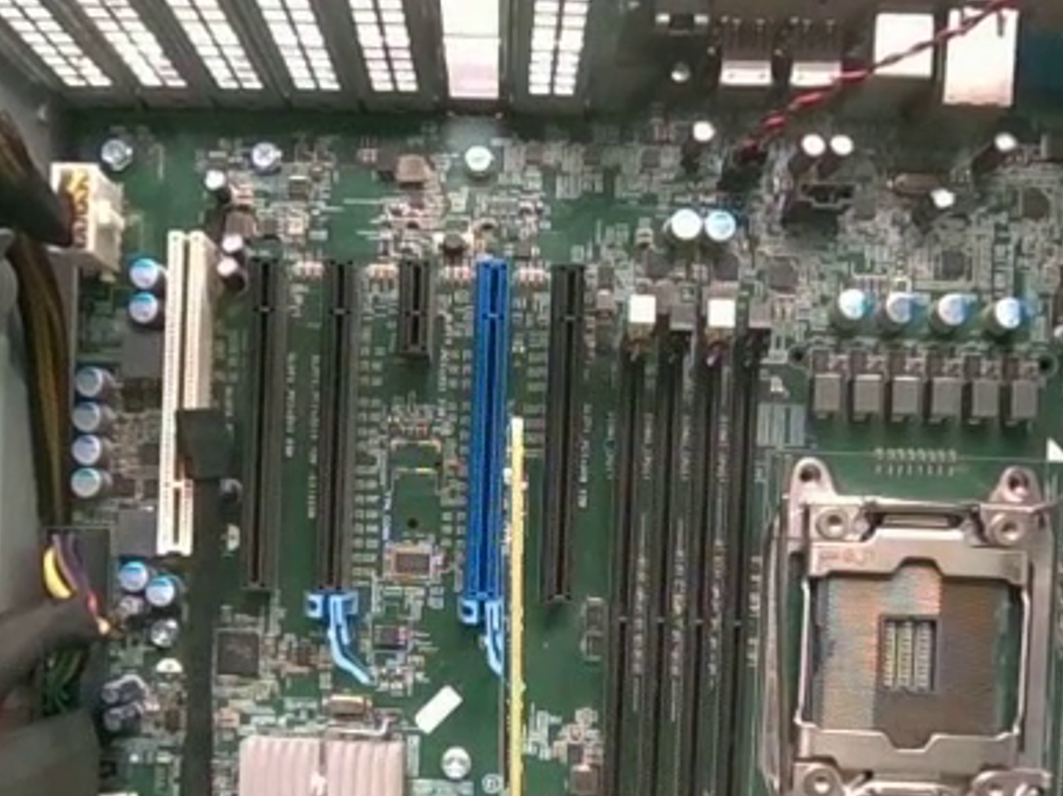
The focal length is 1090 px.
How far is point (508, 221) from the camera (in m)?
0.299
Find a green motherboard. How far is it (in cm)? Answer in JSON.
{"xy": [868, 309], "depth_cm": 29.5}
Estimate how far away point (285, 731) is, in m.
0.304
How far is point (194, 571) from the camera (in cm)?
29.2
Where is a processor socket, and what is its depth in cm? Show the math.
Pixel: (923, 599)
Opposite edges: (772, 648), (1047, 657)
Apparent span = √((1047 - 772)² + (657 - 648)²) = 275 px
Actual span ≈ 7.5 cm
Distance = focal length · actual span / apparent span = 1090 · 7.5 / 275 = 29.7 cm
